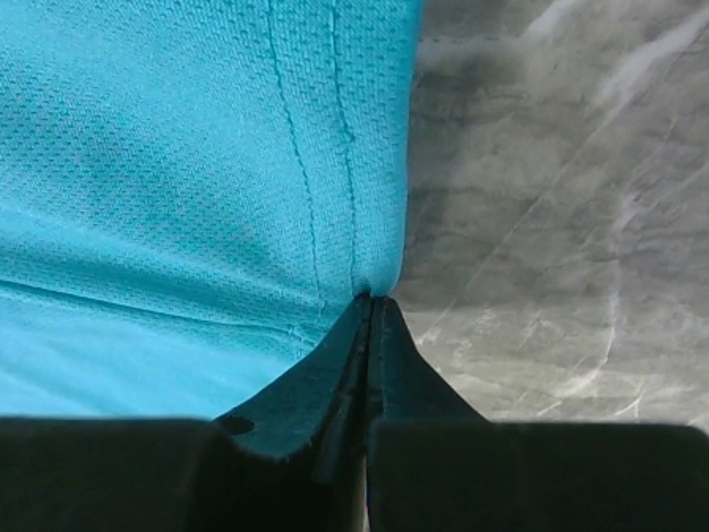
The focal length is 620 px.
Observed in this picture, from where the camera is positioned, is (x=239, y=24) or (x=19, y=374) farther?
(x=19, y=374)

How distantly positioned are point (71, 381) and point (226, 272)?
0.364 ft

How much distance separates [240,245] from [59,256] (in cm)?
5.2

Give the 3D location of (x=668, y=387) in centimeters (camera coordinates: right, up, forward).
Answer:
(8.4, -3.3, 16.2)

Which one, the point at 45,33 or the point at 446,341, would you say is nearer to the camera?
the point at 45,33

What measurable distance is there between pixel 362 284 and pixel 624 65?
7.4 centimetres

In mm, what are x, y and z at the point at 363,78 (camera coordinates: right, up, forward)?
(2, 29, 95)

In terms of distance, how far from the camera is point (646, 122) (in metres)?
0.10

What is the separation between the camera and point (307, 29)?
90mm

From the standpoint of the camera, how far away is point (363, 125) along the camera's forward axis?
10.4cm

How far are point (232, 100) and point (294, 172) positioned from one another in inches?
0.75

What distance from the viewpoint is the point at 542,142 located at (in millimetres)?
104

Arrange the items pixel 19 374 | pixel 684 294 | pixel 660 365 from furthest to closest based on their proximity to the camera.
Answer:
pixel 19 374 → pixel 660 365 → pixel 684 294

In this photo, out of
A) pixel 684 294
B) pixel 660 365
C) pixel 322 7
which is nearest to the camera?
pixel 322 7

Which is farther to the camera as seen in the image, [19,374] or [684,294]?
[19,374]

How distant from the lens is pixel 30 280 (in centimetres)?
17.3

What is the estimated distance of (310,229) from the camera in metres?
0.13

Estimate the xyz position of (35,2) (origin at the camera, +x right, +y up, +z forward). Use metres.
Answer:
(-0.050, 0.041, 0.097)

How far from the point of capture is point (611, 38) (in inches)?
3.37

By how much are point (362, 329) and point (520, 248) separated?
0.04m

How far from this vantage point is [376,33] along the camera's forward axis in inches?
3.50

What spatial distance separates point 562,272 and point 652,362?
0.04m

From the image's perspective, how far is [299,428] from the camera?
7.5 centimetres
